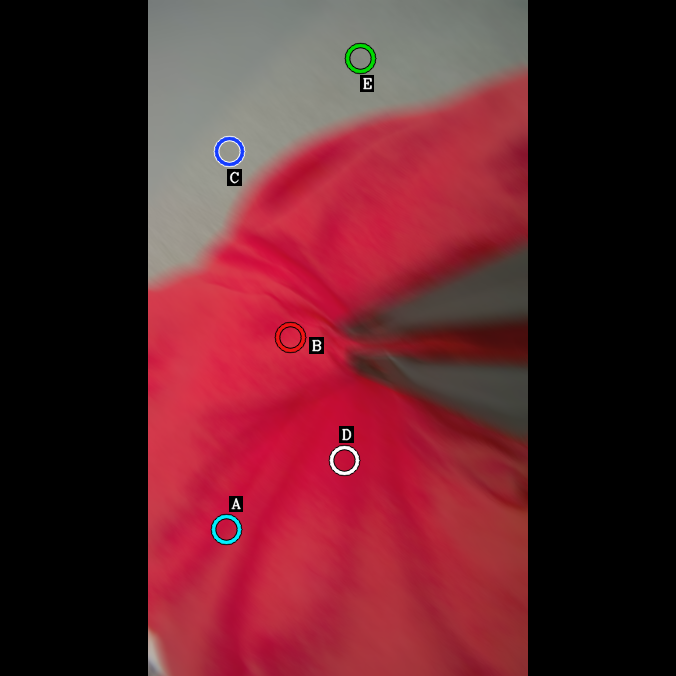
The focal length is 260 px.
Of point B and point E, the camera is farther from point E.
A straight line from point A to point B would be 84 mm long.
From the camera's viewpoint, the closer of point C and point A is point A.
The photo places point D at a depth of 97 mm.
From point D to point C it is 191 mm.
